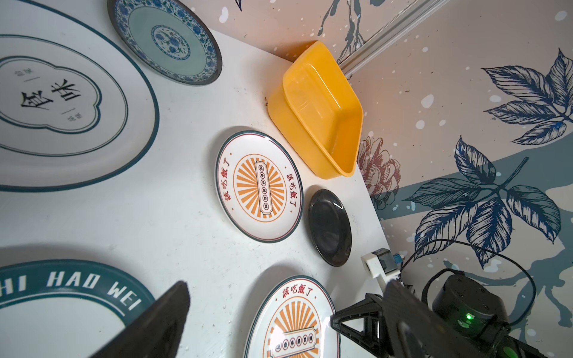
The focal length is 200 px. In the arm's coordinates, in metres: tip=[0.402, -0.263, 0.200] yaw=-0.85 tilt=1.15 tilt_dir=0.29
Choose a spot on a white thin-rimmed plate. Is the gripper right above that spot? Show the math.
White thin-rimmed plate: at (259, 184)
Going straight down, the gripper lands at: (162, 295)
Gap right in the image: about 0.109 m
Gap up in the image: about 0.154 m
Image right, in the arm's axes = (cos(yaw), sin(yaw)) = (cos(-0.85), sin(-0.85)) = (0.660, -0.751)
Image up, in the arm's axes = (-sin(yaw), cos(yaw)) = (0.751, 0.660)
Move = gap right * image right + gap up * image up = 0.109 * (0.660, -0.751) + 0.154 * (0.751, 0.660) = (0.188, 0.020) m
Goal = tip + move = (0.402, -0.263) + (0.188, 0.020) = (0.590, -0.243) m
Length of the move = sqrt(0.188^2 + 0.020^2) = 0.189 m
Lined up (within 0.02 m)? 0.189 >= 0.02, so no
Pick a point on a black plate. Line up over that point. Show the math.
Black plate: at (331, 235)
Going straight down, the gripper lands at: (162, 295)
Gap right in the image: about 0.302 m
Gap up in the image: about 0.103 m
Image right, in the arm's axes = (cos(yaw), sin(yaw)) = (cos(-0.85), sin(-0.85)) = (0.660, -0.751)
Image up, in the arm's axes = (-sin(yaw), cos(yaw)) = (0.751, 0.660)
Move = gap right * image right + gap up * image up = 0.302 * (0.660, -0.751) + 0.103 * (0.751, 0.660) = (0.277, -0.159) m
Goal = tip + move = (0.402, -0.263) + (0.277, -0.159) = (0.679, -0.422) m
Length of the move = sqrt(0.277^2 + (-0.159)^2) = 0.319 m
Lined up before moving (within 0.02 m)? 0.319 >= 0.02, so no
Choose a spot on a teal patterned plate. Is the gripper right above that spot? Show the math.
Teal patterned plate: at (164, 32)
Going straight down, the gripper lands at: (162, 295)
Gap right in the image: about -0.089 m
Gap up in the image: about 0.323 m
Image right, in the arm's axes = (cos(yaw), sin(yaw)) = (cos(-0.85), sin(-0.85)) = (0.660, -0.751)
Image up, in the arm's axes = (-sin(yaw), cos(yaw)) = (0.751, 0.660)
Move = gap right * image right + gap up * image up = -0.089 * (0.660, -0.751) + 0.323 * (0.751, 0.660) = (0.184, 0.280) m
Goal = tip + move = (0.402, -0.263) + (0.184, 0.280) = (0.586, 0.017) m
Length of the move = sqrt(0.184^2 + 0.280^2) = 0.335 m
Lined up (within 0.02 m)? 0.335 >= 0.02, so no
